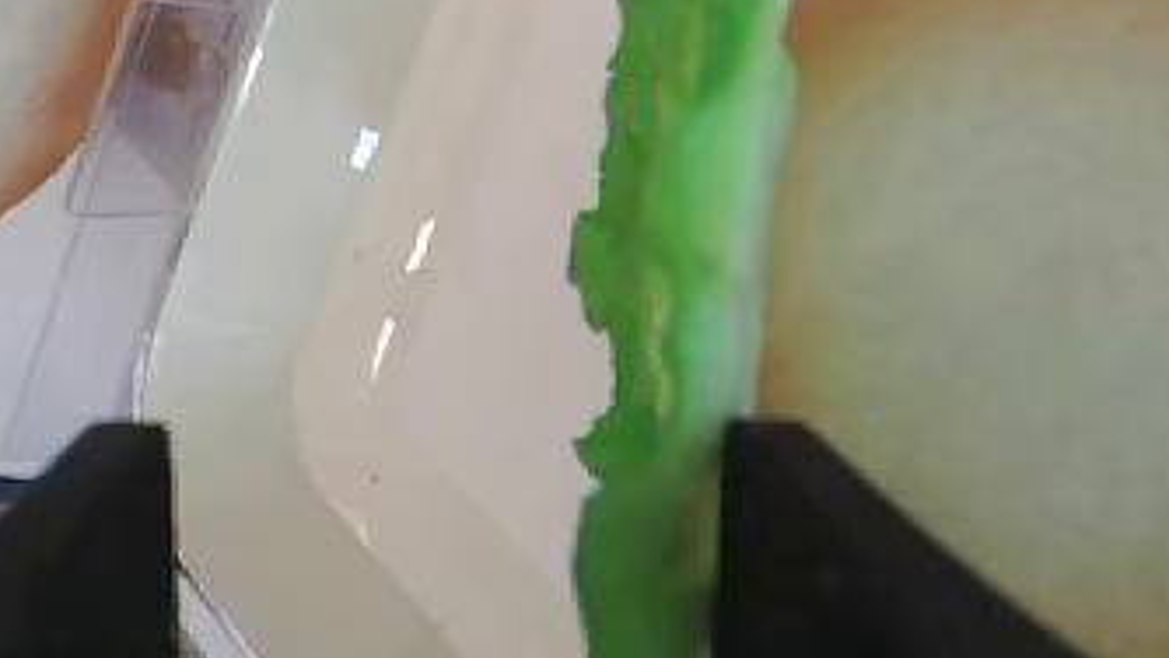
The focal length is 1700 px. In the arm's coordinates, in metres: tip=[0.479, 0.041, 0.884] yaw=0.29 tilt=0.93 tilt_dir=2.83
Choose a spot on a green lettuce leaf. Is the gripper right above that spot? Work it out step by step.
Green lettuce leaf: pixel (666, 253)
Going straight down, the gripper lands at: (1002, 482)
Error right in the image ≈ 0.011 m, after correcting for the viewing angle (in raw pixels, the point is left of the landing spot)
Error up in the image ≈ 0.021 m
Image right, in the arm's axes = (cos(yaw), sin(yaw)) = (cos(0.29), sin(0.29)) = (0.958, 0.286)
Image up, in the arm's axes = (-sin(yaw), cos(yaw)) = (-0.286, 0.958)
Move = error right · image right + error up · image up = 0.011 · (0.958, 0.286) + 0.021 · (-0.286, 0.958) = (0.005, 0.023) m
New position = tip + move = (0.479, 0.041) + (0.005, 0.023) = (0.484, 0.064) m
Length of the move = √(0.005² + 0.023²) = 0.024 m
Lined up (within 0.02 m)? 0.024 ≥ 0.02, so no
